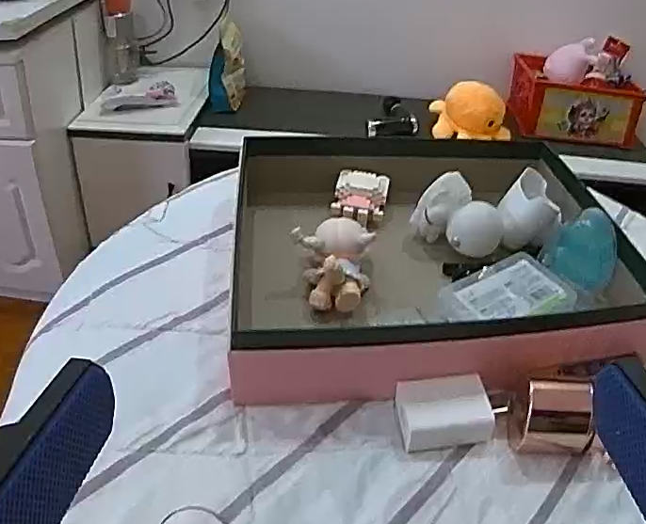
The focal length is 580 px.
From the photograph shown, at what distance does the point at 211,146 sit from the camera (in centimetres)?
126.3

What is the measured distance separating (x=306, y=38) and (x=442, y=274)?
47.41 inches

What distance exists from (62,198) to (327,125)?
661 mm

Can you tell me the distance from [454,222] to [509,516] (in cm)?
23.0

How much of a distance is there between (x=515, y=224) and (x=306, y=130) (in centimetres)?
95.1

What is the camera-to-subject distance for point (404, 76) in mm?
1512

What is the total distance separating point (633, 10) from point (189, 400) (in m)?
1.59

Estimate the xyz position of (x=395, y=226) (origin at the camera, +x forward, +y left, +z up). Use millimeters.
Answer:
(480, -60, 30)

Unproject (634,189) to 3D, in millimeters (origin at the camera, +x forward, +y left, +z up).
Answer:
(1262, -757, 161)

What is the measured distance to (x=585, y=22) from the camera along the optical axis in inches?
54.38

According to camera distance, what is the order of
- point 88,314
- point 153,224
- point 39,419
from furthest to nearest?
point 153,224 → point 88,314 → point 39,419

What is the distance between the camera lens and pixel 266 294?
0.41 m

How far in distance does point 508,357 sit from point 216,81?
3.930 ft

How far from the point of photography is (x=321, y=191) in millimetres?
508

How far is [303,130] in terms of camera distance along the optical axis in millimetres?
1326

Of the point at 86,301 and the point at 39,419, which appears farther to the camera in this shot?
the point at 86,301

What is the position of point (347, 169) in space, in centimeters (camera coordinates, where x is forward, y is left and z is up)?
(50.1, -2.1, 8.0)

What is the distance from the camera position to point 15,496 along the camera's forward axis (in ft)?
0.24

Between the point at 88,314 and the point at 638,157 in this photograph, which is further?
the point at 638,157

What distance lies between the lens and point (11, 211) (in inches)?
47.60

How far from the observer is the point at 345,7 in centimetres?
140.9

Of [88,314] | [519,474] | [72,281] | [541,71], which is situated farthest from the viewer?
[541,71]

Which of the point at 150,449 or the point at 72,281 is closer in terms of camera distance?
the point at 150,449
